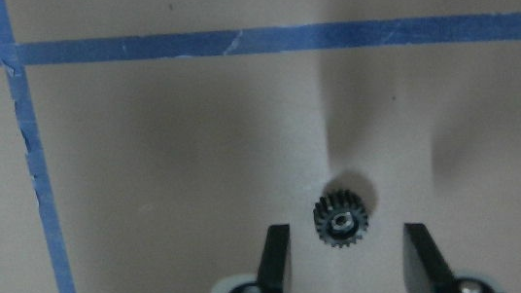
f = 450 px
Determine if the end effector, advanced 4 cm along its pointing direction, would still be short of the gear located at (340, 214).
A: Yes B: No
B: No

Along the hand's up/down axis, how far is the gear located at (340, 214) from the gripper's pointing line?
up: 0.2 cm

